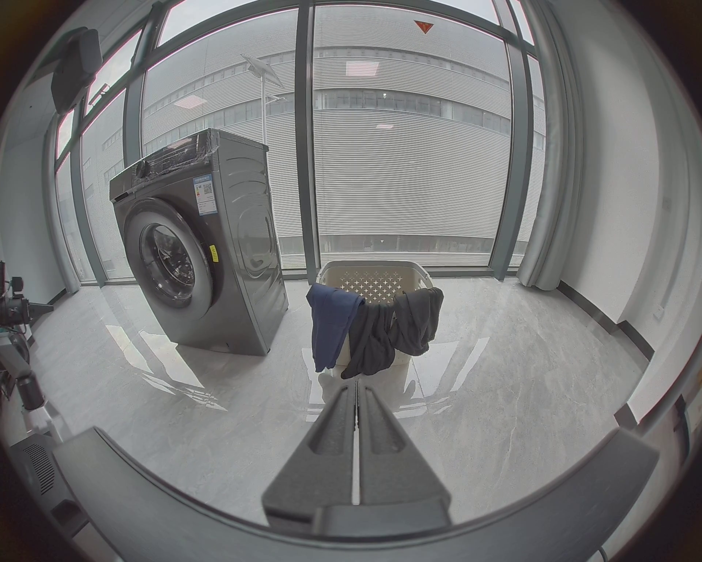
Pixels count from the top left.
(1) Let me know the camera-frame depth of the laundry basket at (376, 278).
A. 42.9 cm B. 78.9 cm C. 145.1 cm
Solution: B. 78.9 cm
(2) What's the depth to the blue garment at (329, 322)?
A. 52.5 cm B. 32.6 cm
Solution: A. 52.5 cm
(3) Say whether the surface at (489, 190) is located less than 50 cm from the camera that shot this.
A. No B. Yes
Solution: A. No
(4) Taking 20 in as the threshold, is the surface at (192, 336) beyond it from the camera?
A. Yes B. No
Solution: A. Yes
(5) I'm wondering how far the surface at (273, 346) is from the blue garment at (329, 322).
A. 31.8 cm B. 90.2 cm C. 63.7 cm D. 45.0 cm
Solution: D. 45.0 cm
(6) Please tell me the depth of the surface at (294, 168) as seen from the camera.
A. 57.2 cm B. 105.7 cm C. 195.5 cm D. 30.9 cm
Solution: B. 105.7 cm
